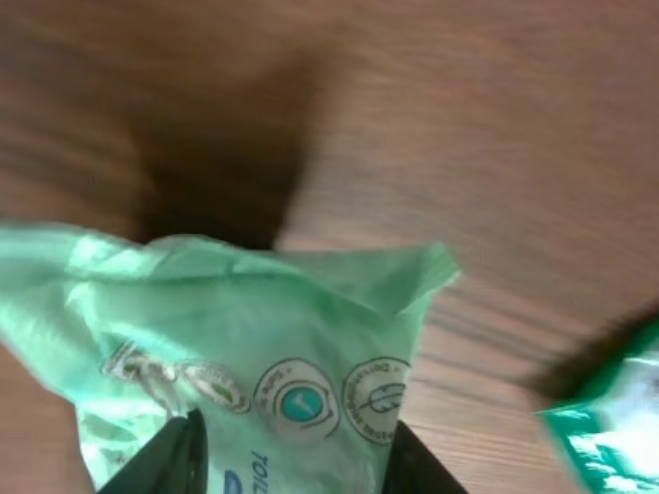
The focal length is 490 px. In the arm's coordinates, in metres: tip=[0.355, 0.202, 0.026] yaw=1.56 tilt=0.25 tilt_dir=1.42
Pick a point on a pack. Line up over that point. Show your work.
Pack: at (251, 344)
Where the gripper would land: (277, 446)
Error right in the image ≈ -0.002 m
Error up in the image ≈ 0.018 m
Image right, in the arm's axes = (cos(yaw), sin(yaw)) = (cos(1.56), sin(1.56)) = (0.011, 1.000)
Image up, in the arm's axes = (-sin(yaw), cos(yaw)) = (-1.000, 0.011)
Move = error right × image right + error up × image up = -0.002 × (0.011, 1.000) + 0.018 × (-1.000, 0.011) = (-0.018, -0.002) m
Target = tip + move = (0.355, 0.202) + (-0.018, -0.002) = (0.337, 0.200) m
Length of the move = √((-0.018)² + (-0.002)²) = 0.018 m
Lined up before moving (within 0.02 m)? 0.018 < 0.02, so yes
